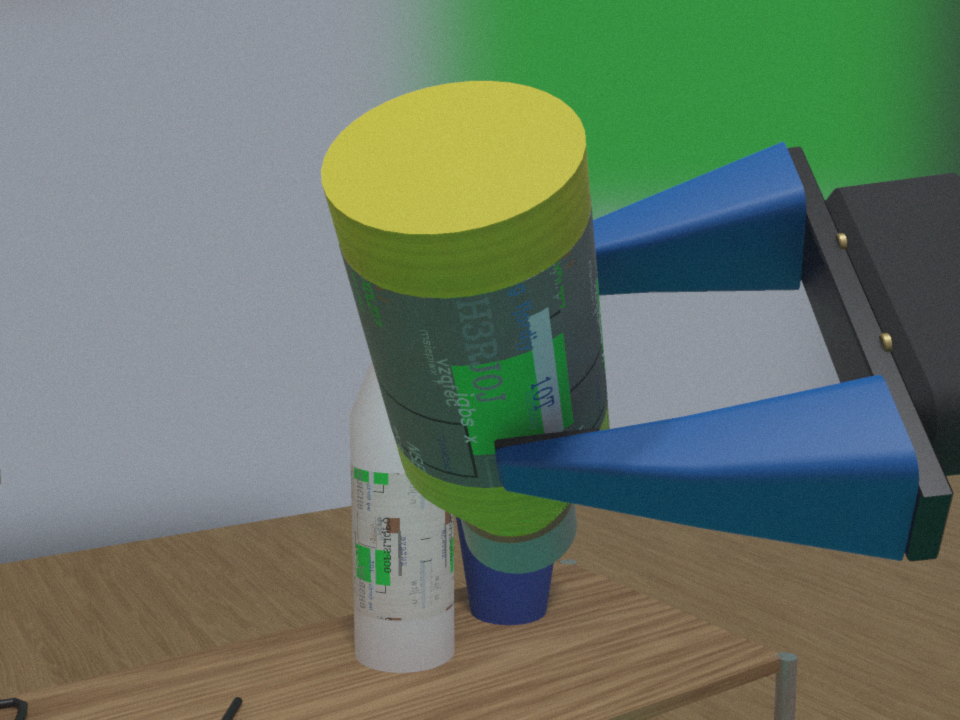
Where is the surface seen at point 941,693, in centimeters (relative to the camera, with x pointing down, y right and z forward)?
(85.5, 118.3, 284.7)

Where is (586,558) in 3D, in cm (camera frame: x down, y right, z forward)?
(69.8, 37.4, 390.5)

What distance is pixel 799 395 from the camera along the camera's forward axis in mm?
219

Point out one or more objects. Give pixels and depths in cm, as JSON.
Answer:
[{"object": "bottle", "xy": [475, 294], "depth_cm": 20.5}]

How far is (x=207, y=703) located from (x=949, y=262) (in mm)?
652

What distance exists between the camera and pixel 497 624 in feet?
2.958

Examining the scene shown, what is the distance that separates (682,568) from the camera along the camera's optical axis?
379.6cm

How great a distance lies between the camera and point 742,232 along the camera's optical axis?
0.265m

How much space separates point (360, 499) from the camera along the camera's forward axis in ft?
2.644

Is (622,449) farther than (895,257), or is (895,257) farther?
(895,257)

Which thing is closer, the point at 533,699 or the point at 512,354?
the point at 512,354

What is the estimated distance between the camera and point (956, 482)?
16.033 ft

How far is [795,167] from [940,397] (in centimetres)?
8.4

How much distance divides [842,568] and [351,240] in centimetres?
386.6

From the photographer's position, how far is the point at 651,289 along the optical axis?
0.277 meters

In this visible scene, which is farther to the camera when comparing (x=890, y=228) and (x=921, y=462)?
(x=890, y=228)

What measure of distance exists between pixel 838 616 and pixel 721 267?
3354 millimetres

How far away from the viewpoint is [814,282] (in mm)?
262
